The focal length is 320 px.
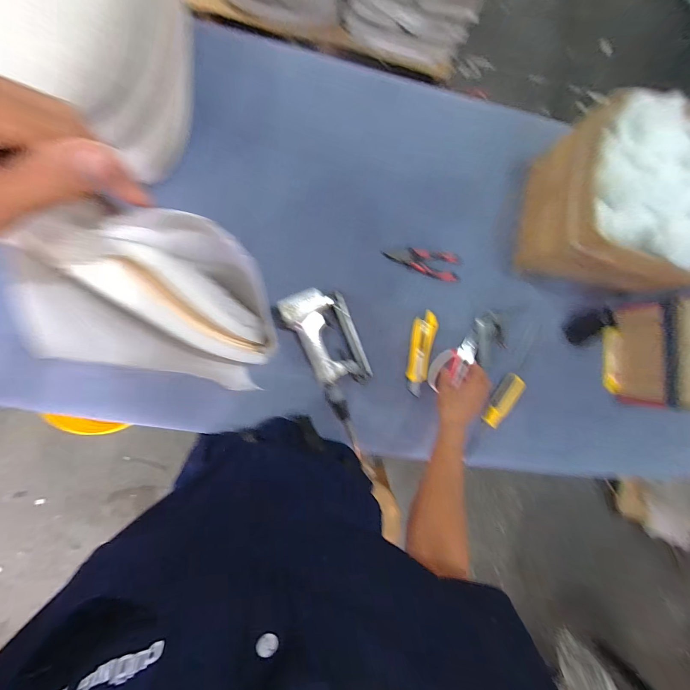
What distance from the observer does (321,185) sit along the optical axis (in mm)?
663

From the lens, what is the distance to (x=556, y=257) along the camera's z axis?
21.90 inches

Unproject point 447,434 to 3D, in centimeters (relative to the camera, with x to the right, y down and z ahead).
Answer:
(17.2, 15.0, 53.7)

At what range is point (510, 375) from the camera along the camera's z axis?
0.66 meters

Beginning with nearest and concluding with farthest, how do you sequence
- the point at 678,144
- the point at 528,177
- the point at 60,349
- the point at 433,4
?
the point at 60,349, the point at 678,144, the point at 528,177, the point at 433,4

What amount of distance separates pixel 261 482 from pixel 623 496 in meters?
1.70

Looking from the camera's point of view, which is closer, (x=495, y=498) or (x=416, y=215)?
(x=416, y=215)

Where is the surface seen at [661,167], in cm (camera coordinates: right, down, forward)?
(49.5, -27.8, 50.2)

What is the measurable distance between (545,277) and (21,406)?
100.4cm

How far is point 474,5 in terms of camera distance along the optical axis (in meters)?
1.10

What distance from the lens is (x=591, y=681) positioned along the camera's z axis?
1.14 m

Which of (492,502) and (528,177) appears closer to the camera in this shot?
(528,177)

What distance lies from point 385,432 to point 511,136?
66.6cm

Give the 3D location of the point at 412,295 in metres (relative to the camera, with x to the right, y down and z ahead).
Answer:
(0.135, -0.100, 0.643)

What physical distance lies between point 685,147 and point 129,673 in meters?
0.86

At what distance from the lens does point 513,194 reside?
2.179ft

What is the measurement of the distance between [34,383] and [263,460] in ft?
1.54

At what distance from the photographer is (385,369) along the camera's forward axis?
664 millimetres

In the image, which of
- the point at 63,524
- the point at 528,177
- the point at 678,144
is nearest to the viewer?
the point at 678,144

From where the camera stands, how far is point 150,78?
1.519ft

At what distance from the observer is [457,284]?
2.068 ft

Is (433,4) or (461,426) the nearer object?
(461,426)

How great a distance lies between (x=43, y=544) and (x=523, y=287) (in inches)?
71.90
